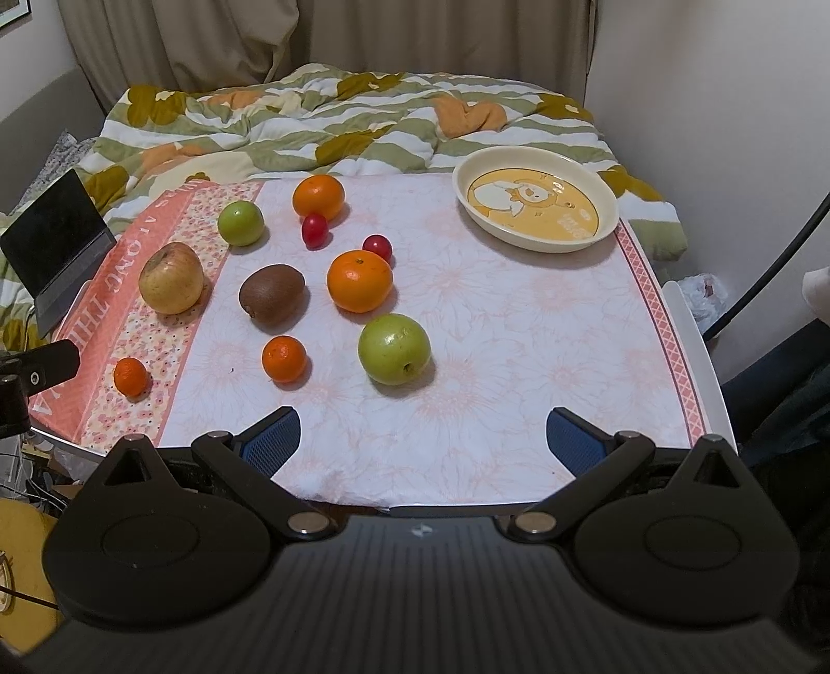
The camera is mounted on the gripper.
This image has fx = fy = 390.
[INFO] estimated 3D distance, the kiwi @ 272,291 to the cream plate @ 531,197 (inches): 13
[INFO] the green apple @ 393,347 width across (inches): 2
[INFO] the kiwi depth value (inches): 12
